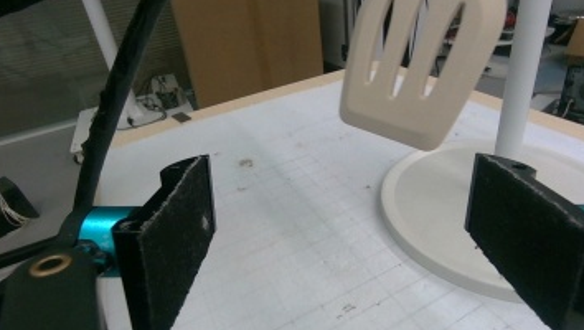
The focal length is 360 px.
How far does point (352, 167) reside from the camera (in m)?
0.405

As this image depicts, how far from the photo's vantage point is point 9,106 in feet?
7.867

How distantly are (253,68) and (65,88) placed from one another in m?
1.409

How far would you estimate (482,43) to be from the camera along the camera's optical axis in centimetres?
14.2

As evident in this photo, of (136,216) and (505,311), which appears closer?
(136,216)

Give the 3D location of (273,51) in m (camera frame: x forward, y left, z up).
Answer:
(2.048, 0.107, 0.646)

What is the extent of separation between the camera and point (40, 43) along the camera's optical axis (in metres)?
2.323

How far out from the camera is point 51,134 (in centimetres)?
257.1

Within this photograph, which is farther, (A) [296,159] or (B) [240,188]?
(A) [296,159]

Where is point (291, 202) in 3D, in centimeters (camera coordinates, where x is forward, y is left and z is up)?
(36.5, 0.1, -3.8)

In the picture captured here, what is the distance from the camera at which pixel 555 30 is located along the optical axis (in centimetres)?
262.9

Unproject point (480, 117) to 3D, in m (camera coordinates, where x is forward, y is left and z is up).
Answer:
(0.462, -0.249, 0.062)

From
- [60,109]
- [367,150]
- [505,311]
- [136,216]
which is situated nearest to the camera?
[136,216]

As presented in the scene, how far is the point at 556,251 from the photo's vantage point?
69 mm

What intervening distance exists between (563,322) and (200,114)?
62.2 centimetres

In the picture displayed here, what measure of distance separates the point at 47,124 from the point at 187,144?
8.437 ft

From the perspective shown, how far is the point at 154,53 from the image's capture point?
2.346 m

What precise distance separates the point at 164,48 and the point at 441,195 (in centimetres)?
238.6

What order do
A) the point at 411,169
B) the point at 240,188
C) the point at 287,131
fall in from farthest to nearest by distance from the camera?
the point at 287,131, the point at 240,188, the point at 411,169

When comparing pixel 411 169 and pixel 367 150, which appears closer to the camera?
pixel 411 169

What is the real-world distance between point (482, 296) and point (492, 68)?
8.617ft

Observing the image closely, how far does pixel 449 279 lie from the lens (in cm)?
25.8

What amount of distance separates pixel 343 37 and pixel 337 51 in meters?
0.132
